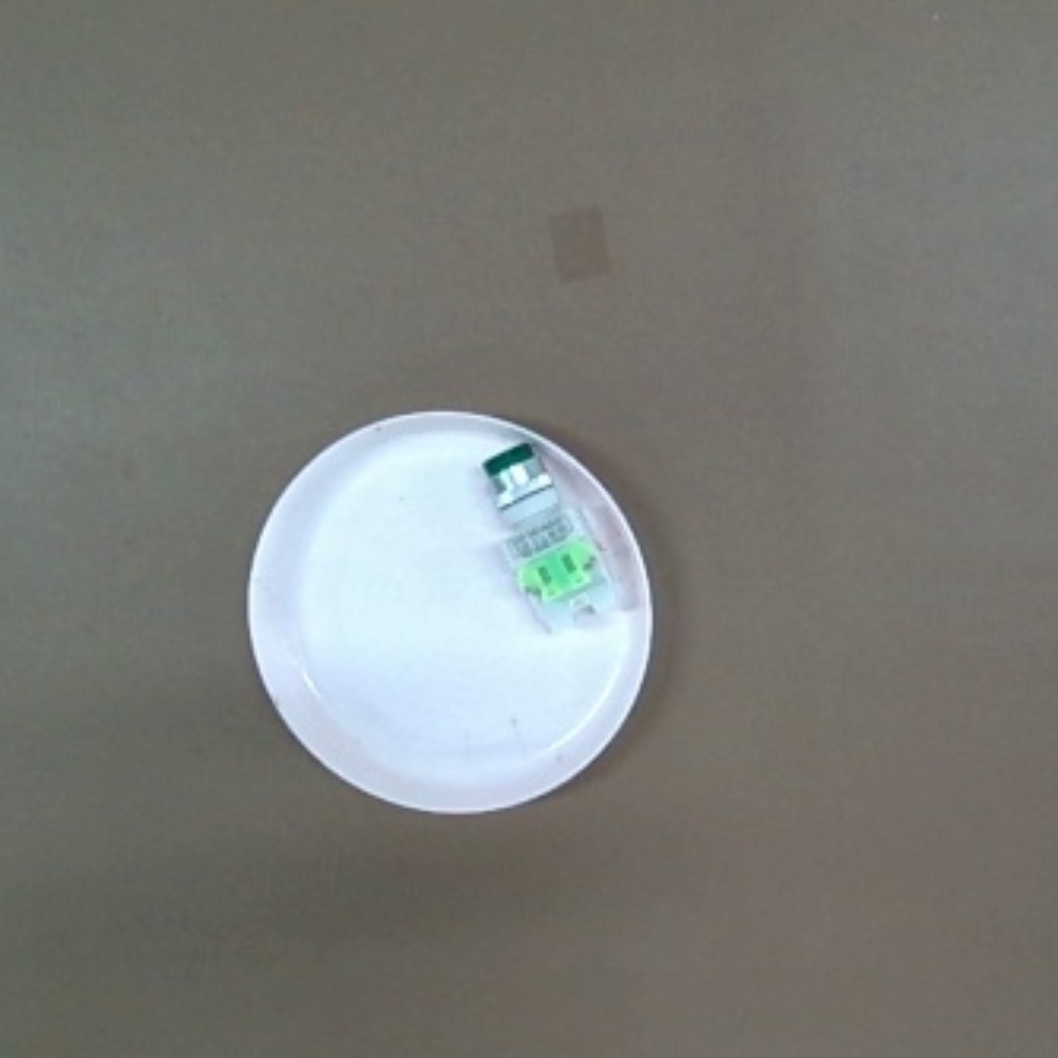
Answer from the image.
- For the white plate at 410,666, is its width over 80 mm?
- yes
